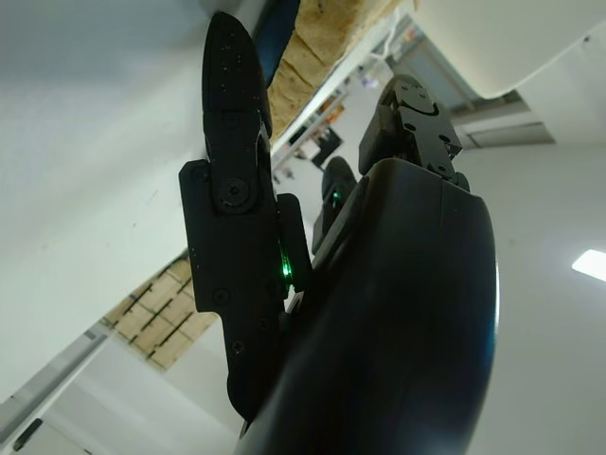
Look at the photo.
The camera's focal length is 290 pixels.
Which object, pixel (548, 279) or pixel (577, 328), has more distance to the camera? Use a full sentence. -> Of pixel (548, 279) and pixel (577, 328), the camera is farther from pixel (548, 279).
Which object, pixel (152, 318) or pixel (270, 242), has more distance to the camera? Use a full sentence. -> Of pixel (152, 318) and pixel (270, 242), the camera is farther from pixel (152, 318).
Which object, pixel (206, 397) or pixel (217, 260), has more distance to the camera? Use a full sentence. -> Of pixel (206, 397) and pixel (217, 260), the camera is farther from pixel (206, 397).
Along the viewing direction, how far away is pixel (552, 336)? Use a full sentence. -> The depth of pixel (552, 336) is 216 centimetres.
